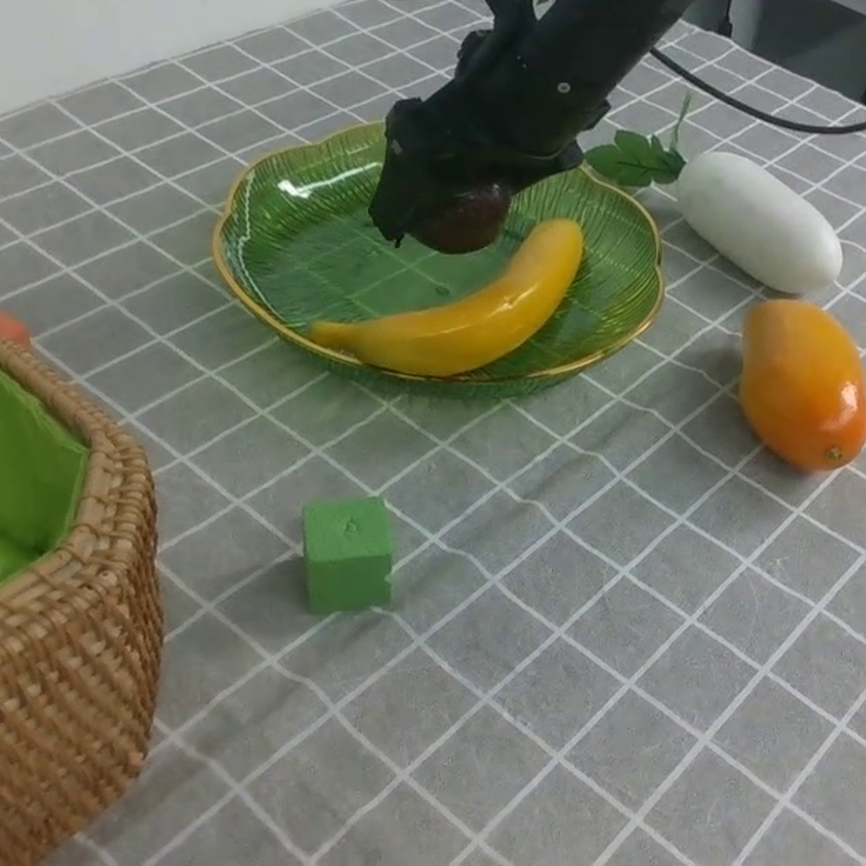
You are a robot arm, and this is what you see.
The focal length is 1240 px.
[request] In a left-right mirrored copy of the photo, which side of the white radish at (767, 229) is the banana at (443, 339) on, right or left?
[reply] right
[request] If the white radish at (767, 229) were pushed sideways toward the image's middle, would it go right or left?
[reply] left
